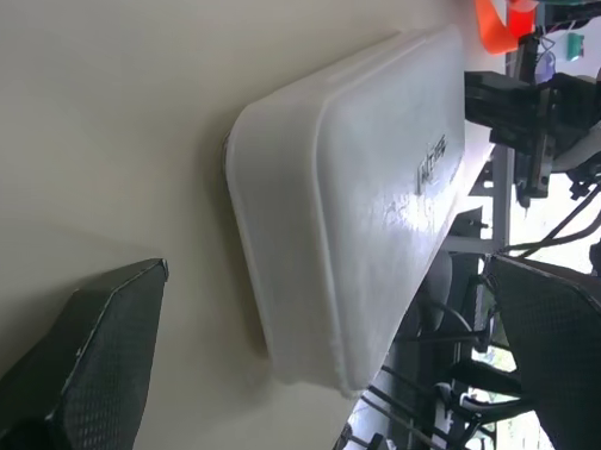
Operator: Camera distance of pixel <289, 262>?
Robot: About 11.0 centimeters.
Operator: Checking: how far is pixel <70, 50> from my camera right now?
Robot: About 8.3 centimeters.
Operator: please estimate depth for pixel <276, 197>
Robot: About 10.3 centimeters.
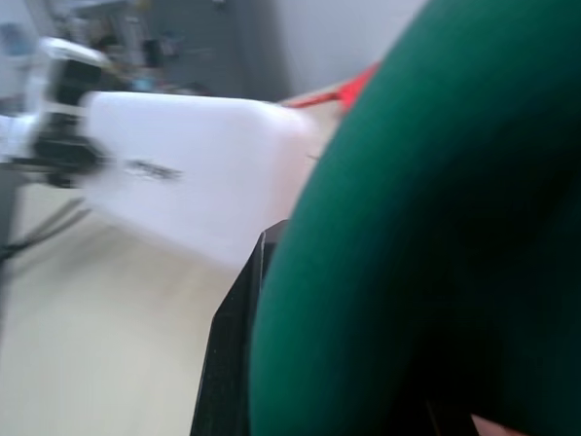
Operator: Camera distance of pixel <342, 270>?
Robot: About 4.5 centimeters.
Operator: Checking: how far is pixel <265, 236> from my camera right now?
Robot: About 8.8 centimeters.
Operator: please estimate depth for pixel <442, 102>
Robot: About 4.1 centimeters.
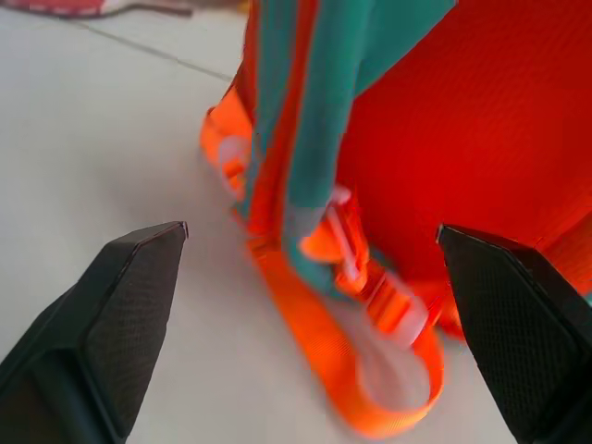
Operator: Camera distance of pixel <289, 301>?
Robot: About 19.4 centimeters.
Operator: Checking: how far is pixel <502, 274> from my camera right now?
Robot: About 7.3 centimeters.
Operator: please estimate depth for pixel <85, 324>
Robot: About 5.6 centimeters.
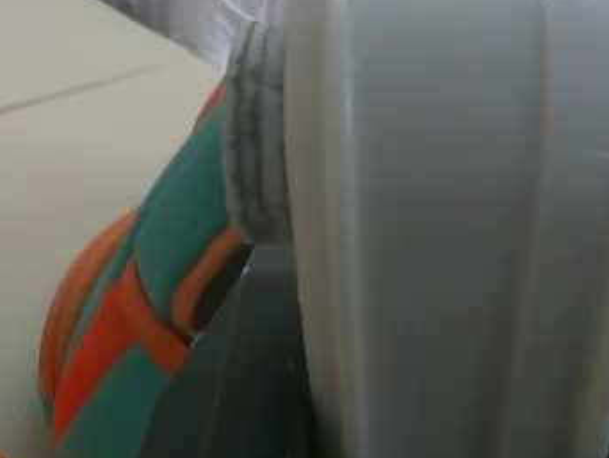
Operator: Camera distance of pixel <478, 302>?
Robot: About 5.7 centimeters.
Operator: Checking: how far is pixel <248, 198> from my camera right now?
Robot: About 6.5 centimeters.
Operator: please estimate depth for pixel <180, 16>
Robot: About 88.3 centimeters.
